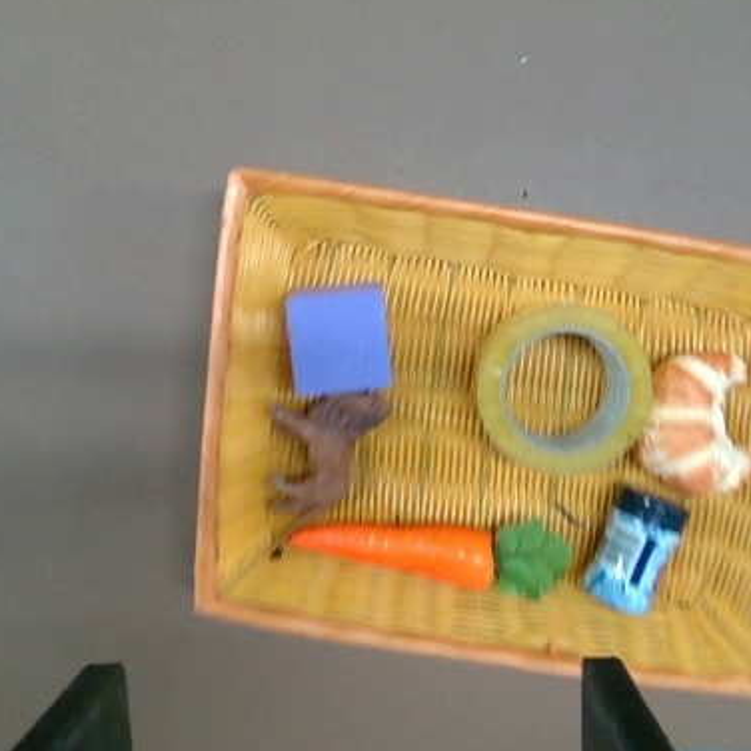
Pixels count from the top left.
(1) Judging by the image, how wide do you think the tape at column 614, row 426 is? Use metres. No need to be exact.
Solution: ~0.11 m
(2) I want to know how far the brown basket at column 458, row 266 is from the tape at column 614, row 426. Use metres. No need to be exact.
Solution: ~0.15 m
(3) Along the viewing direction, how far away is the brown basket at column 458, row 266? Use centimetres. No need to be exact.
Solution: ~53 cm
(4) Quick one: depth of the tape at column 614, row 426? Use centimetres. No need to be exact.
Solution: ~50 cm
